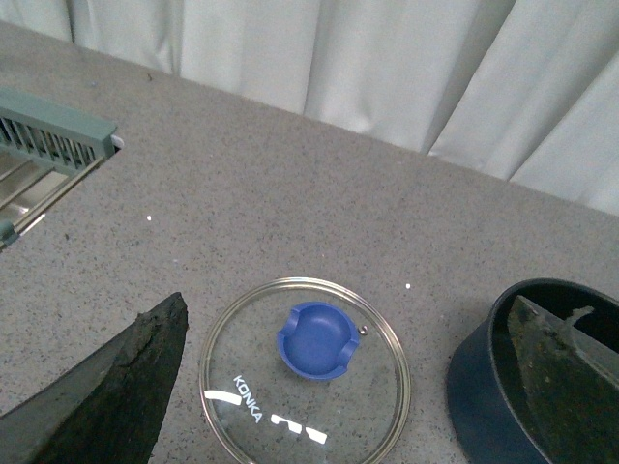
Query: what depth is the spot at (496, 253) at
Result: 46 centimetres
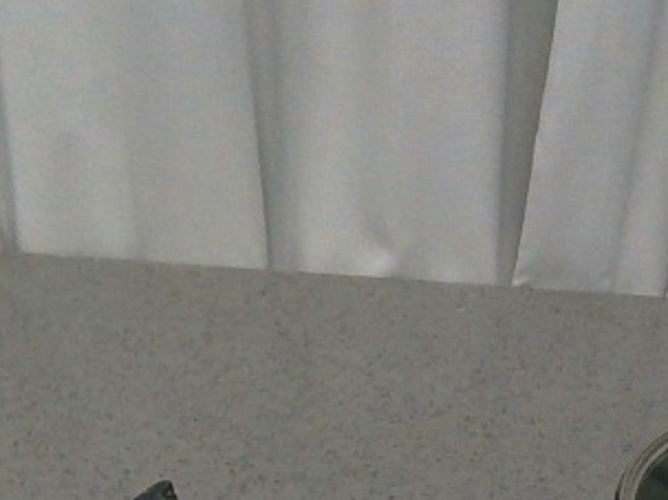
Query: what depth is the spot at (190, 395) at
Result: 58 centimetres
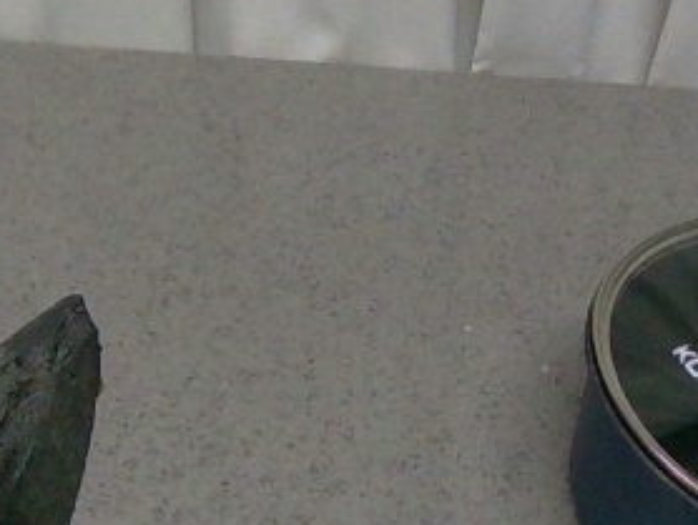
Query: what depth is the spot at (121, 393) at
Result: 47 centimetres
